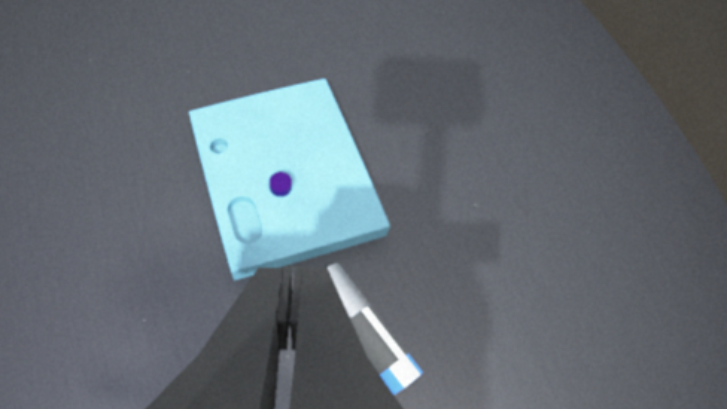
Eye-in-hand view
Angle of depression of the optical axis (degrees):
62°
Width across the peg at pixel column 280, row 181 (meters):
0.013 metres
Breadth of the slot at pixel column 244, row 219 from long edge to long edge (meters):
0.015 metres
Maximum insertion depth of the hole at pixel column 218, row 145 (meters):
0.007 metres
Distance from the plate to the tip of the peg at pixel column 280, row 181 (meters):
0.006 metres
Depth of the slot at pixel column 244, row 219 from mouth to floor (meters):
0.007 metres
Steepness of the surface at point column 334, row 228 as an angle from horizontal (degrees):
0°
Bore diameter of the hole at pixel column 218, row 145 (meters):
0.011 metres
